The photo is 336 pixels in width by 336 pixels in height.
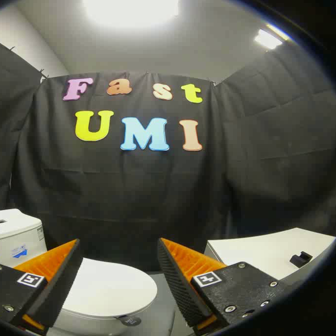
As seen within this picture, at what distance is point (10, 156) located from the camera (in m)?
0.776

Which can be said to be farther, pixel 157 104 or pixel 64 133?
pixel 157 104

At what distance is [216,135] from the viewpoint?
1291 millimetres

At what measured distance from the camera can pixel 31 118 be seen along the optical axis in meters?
0.923

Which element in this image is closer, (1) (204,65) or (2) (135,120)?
(2) (135,120)

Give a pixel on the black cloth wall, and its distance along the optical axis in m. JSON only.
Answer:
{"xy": [119, 196], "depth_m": 1.041}

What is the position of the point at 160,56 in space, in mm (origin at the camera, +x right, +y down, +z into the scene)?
(45, -1823, 1769)

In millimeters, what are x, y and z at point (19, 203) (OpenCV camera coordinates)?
(-1066, 303, 773)

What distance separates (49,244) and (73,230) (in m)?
0.250

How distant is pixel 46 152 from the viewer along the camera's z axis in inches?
36.47

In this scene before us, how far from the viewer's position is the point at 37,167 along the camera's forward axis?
88.9 cm

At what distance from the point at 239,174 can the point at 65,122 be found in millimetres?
1404

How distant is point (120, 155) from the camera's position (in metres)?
1.104

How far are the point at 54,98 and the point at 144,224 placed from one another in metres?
1.404

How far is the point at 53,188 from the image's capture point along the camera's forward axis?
2.970ft

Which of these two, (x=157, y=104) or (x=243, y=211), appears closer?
(x=243, y=211)

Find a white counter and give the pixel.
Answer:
(271, 251)

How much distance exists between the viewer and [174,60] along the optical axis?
72.26 inches

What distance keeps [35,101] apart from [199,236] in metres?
1.944

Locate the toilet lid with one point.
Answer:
(110, 287)
